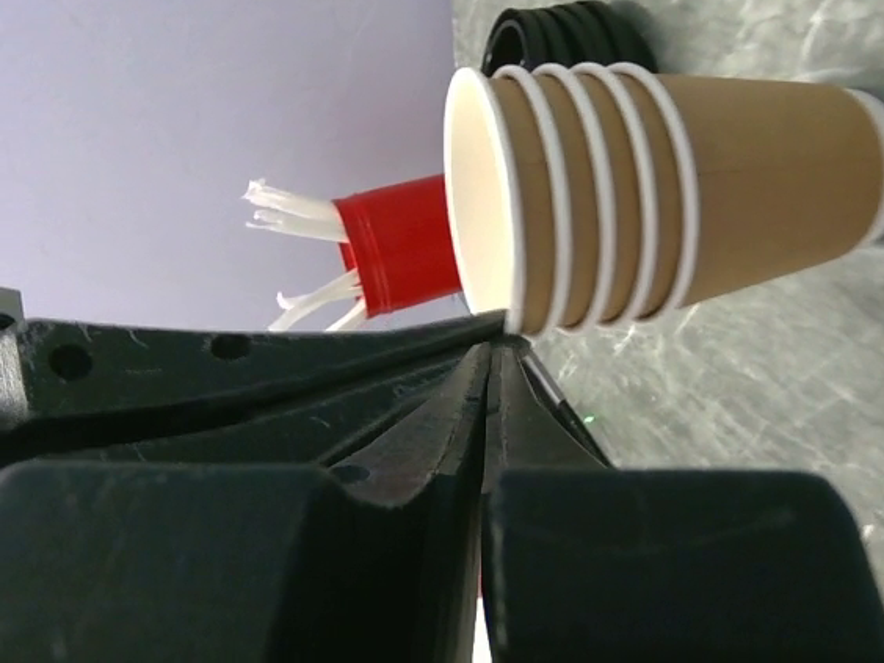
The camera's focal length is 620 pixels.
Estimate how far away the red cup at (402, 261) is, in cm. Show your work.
Physical size ≈ 10.0 cm
Edges: (385, 186), (412, 304)
Size in the image = √((412 - 385)² + (304 - 186)²) = 121 px
Distance from the camera = focal length × physical size / size in the image = 620 × 10.0 / 121 = 51.2 cm
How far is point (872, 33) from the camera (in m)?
0.212
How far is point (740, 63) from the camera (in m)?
0.270
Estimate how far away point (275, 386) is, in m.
0.145
